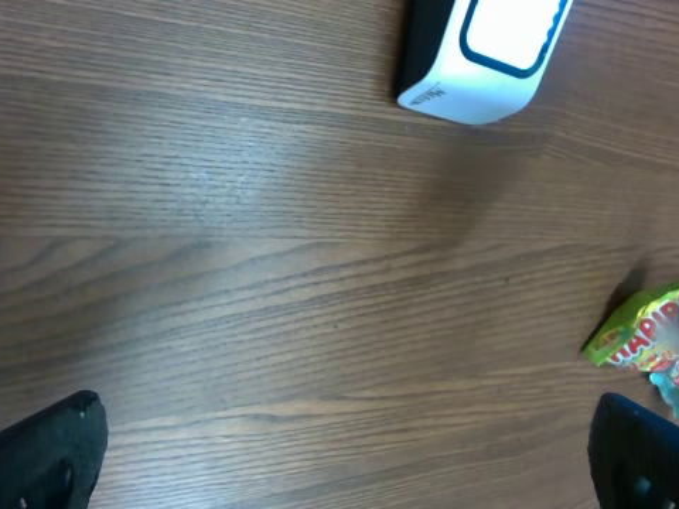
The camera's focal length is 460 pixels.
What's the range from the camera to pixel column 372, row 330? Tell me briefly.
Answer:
Around 36.4 cm.
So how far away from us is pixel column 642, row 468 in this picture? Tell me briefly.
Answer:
Pixel column 642, row 468 sits about 7.4 cm away.
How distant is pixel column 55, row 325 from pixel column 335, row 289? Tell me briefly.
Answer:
It's about 18.3 cm.
